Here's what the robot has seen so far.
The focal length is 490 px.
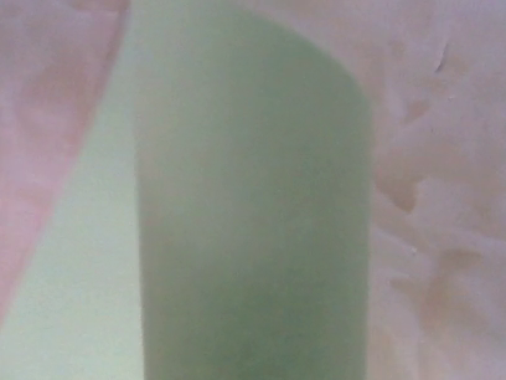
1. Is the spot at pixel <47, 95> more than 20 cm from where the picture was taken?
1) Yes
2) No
2)
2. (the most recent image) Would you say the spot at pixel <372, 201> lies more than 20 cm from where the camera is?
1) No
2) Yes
1)
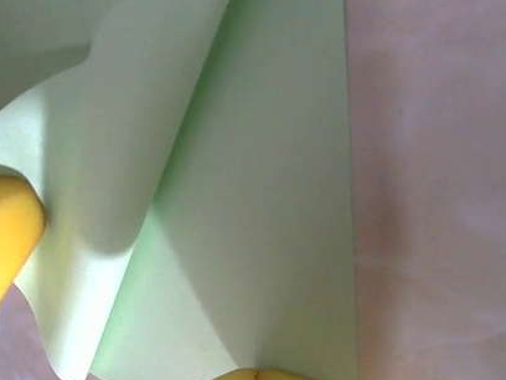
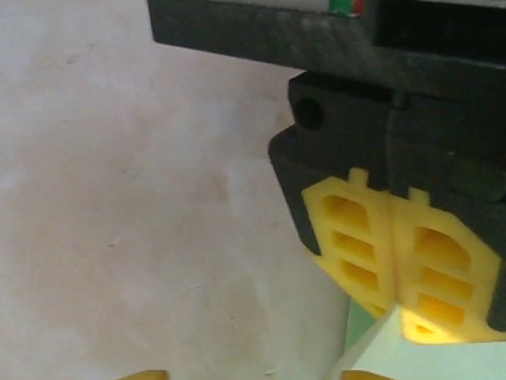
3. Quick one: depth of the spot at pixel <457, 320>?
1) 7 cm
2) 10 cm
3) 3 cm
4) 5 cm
2)
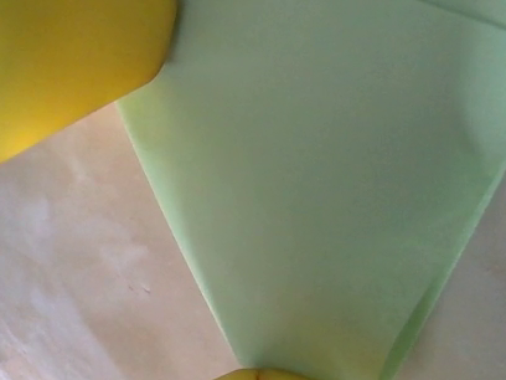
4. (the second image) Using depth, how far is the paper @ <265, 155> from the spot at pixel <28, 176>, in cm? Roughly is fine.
5 cm
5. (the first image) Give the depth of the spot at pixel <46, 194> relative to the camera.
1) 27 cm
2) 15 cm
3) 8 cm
2)
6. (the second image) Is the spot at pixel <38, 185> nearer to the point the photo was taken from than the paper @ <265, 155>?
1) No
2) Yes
1)
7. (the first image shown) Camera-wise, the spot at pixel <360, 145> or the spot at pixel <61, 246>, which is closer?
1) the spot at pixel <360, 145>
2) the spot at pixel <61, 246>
1)
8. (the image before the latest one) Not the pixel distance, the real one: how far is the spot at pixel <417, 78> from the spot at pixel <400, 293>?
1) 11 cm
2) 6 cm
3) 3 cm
2)
